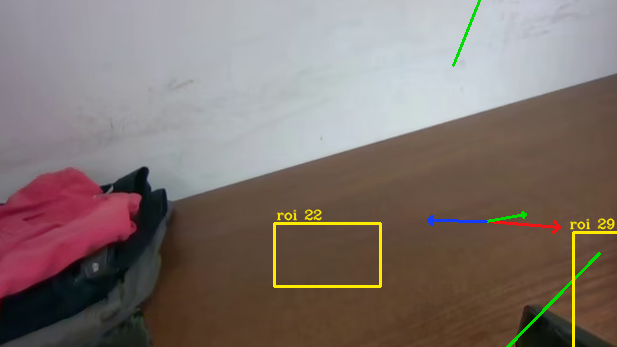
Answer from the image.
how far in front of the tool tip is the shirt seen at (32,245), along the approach Around 23.1 cm.
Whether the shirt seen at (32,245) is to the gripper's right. No.
